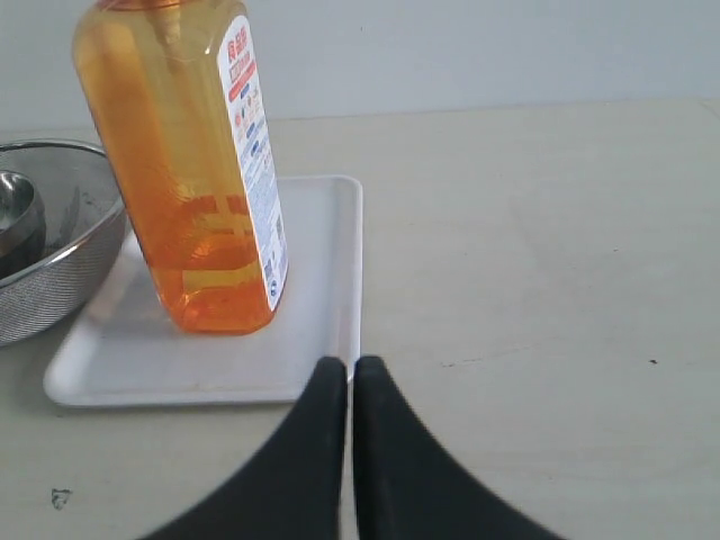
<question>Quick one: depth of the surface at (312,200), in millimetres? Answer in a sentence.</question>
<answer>The surface at (312,200) lies at roughly 507 millimetres from the camera.</answer>
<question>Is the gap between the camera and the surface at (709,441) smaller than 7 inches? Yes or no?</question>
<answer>no</answer>
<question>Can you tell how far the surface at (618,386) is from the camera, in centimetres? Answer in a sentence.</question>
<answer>The distance from the camera to the surface at (618,386) is 32.0 centimetres.</answer>
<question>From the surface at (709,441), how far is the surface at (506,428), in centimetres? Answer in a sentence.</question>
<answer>As the crow flies, the surface at (709,441) to the surface at (506,428) is 10.2 centimetres.</answer>
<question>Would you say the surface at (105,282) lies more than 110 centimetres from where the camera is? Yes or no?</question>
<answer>no</answer>
